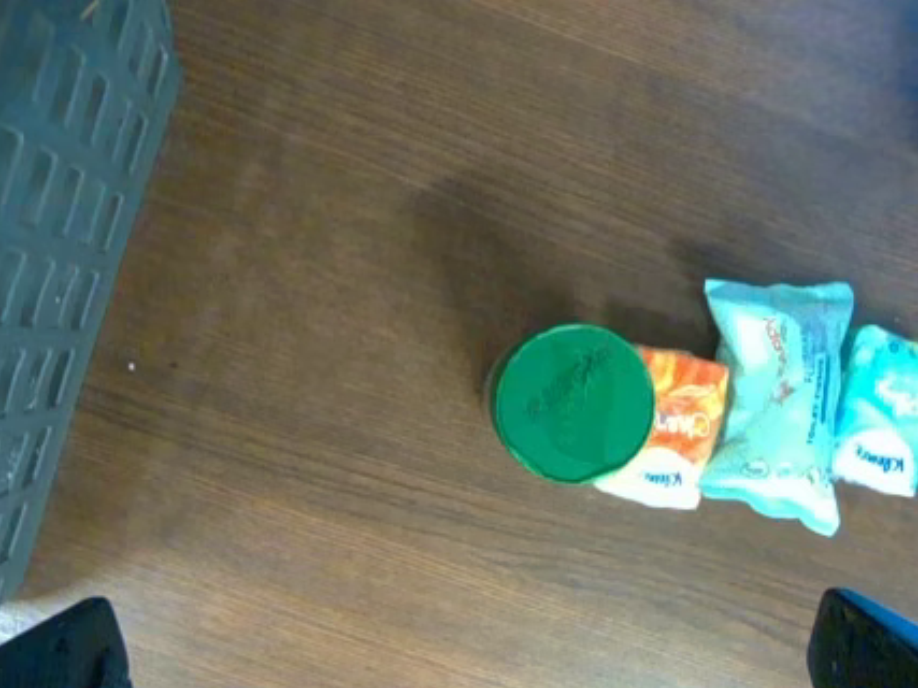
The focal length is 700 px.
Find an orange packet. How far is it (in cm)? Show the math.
Position in the image: (654, 482)
Edge pixels: (644, 504), (688, 356)
Size in pixels = √((688 − 644)² + (504 − 356)²) = 154 px
Real size ≈ 7.6 cm
Distance = focal length × real size / size in pixels = 700 × 7.6 / 154 = 34.5 cm
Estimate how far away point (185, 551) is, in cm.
36.1
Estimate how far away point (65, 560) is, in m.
0.36
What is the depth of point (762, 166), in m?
0.37
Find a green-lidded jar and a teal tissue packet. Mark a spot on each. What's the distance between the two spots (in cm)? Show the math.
Green-lidded jar: pixel (568, 392), depth ≈ 28.5 cm
Teal tissue packet: pixel (904, 375), depth ≈ 34.2 cm
Gap in the image plane ≈ 17.4 cm
Depth gap = 34.2 − 28.5 = 5.7 cm
Straight-line distance = √(gap in the image plane² + depth gap²) = √(17.4² + 5.7²) = 18.3 cm
